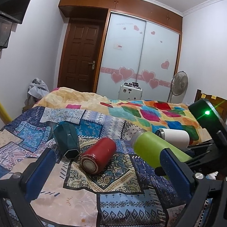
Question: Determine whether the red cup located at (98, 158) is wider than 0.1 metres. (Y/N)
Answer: N.

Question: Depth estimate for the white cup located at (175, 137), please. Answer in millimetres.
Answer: Around 407 millimetres.

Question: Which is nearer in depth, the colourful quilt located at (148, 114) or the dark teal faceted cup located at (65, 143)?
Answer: The dark teal faceted cup.

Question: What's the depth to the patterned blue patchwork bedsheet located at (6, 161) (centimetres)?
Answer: Around 30.7 centimetres.

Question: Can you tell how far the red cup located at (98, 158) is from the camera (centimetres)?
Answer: Around 27.2 centimetres.

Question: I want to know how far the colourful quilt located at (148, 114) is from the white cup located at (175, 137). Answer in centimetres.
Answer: Around 56.0 centimetres.

